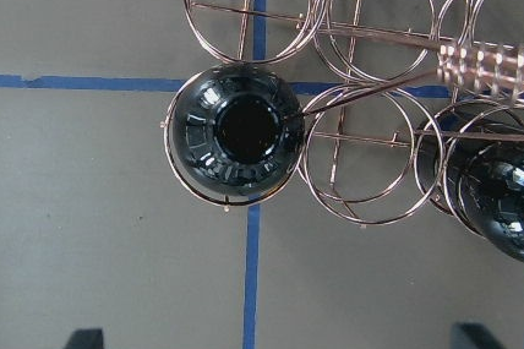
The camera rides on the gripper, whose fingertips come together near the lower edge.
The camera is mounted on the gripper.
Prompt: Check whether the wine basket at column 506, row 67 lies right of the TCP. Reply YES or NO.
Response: YES

